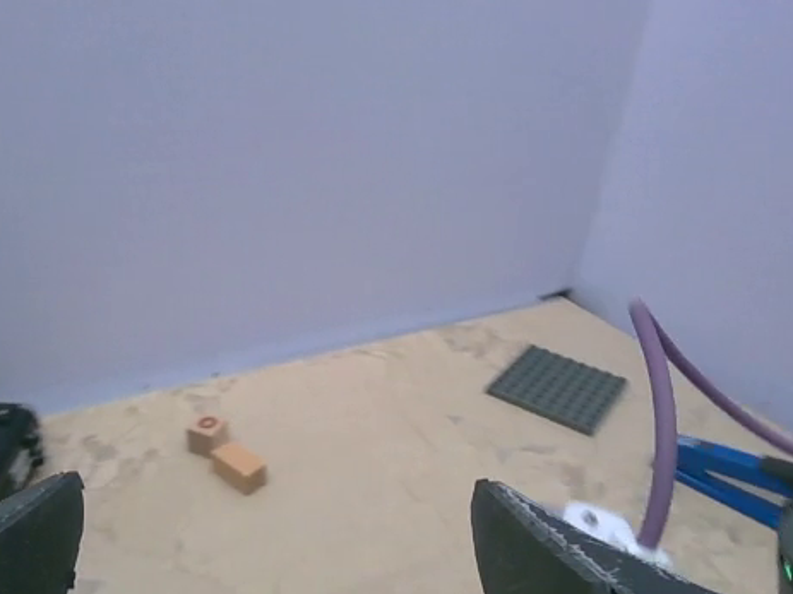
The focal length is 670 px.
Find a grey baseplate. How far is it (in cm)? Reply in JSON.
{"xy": [545, 384], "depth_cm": 78.4}
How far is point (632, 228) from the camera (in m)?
0.920
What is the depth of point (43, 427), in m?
0.696
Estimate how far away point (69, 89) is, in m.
0.590
